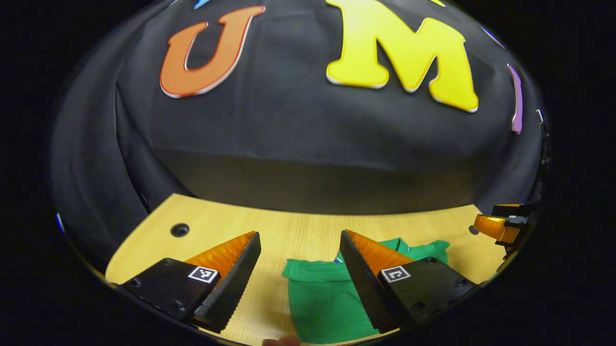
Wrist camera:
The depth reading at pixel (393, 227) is 36.0 cm.
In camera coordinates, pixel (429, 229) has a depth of 35.0 cm.
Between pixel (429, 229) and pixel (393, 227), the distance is 15.8 cm.
